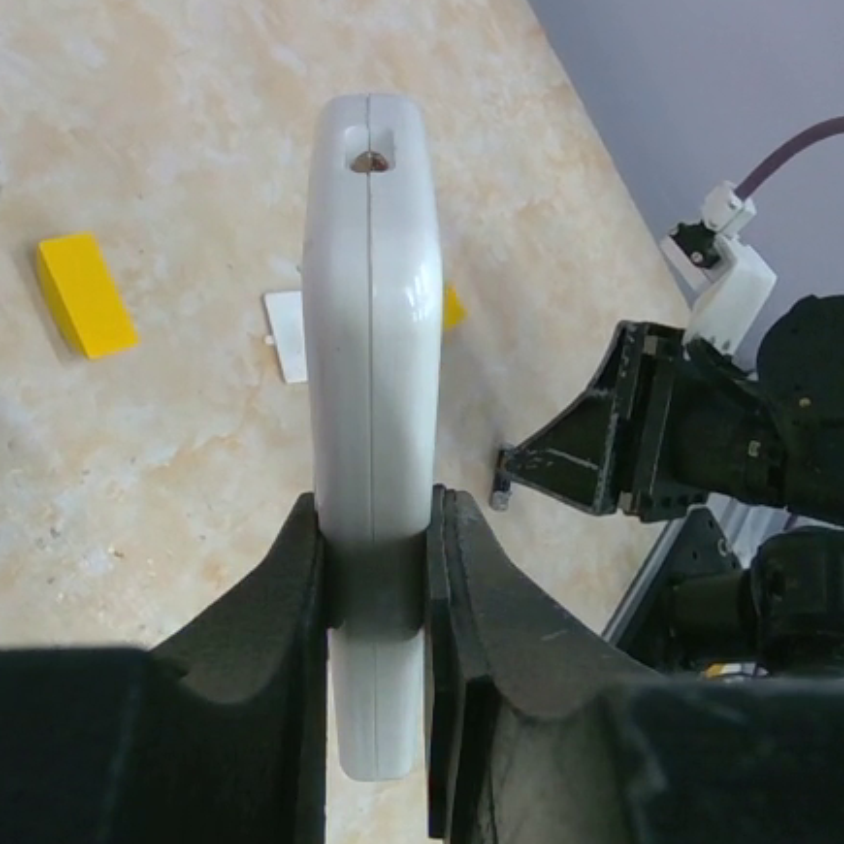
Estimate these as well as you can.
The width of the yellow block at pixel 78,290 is 3 cm.
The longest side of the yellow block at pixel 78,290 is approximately 5 cm.
